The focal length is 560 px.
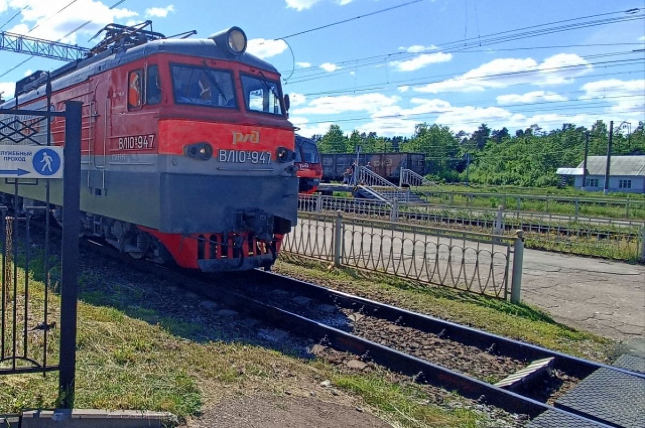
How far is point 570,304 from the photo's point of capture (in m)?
8.91

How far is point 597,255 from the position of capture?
13977mm

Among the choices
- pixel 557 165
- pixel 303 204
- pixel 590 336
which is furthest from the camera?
pixel 557 165

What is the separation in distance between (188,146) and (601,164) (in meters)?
68.9

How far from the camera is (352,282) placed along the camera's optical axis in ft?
32.0

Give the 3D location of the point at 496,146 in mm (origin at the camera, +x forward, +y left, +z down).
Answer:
(76062, -23563, -9177)

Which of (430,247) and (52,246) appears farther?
(430,247)

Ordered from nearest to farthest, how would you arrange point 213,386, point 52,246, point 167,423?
1. point 167,423
2. point 213,386
3. point 52,246

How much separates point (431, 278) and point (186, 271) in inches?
167

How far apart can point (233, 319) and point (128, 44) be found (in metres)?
4.92

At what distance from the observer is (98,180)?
9133 mm

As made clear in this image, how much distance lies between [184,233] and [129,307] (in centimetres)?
119

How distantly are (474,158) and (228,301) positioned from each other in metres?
66.9

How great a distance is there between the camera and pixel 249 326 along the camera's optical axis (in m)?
7.03

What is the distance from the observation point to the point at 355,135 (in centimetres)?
7512

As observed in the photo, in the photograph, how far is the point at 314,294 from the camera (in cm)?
851

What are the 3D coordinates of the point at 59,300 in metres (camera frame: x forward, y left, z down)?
(7.18, 3.37, 1.11)

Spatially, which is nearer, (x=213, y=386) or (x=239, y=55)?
(x=213, y=386)

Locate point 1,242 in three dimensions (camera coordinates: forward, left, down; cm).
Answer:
(1154, 660, 59)

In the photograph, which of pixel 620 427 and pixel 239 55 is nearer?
pixel 620 427

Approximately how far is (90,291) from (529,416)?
6.08m

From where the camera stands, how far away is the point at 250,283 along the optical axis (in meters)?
9.12

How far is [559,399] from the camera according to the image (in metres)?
4.93
